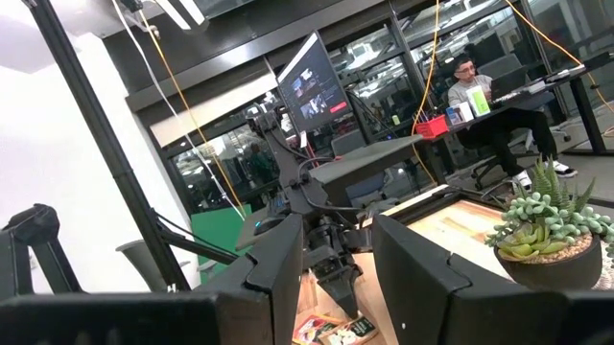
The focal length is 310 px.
Q1. am i right that pixel <502, 162> is further from camera than pixel <313, 54>
A1. yes

Q2. Taking 0.5 m as the threshold, is pixel <316, 87> beyond it from the camera?
A2. yes

Q3. Can you measure pixel <313, 54> to pixel <551, 175>?
A3. 0.98 m

Q4. Say the depth of pixel <110, 285>.
A4. 2.68 m

Q5. What's the distance to pixel <591, 123> from the camera position?
A5. 2.67 m

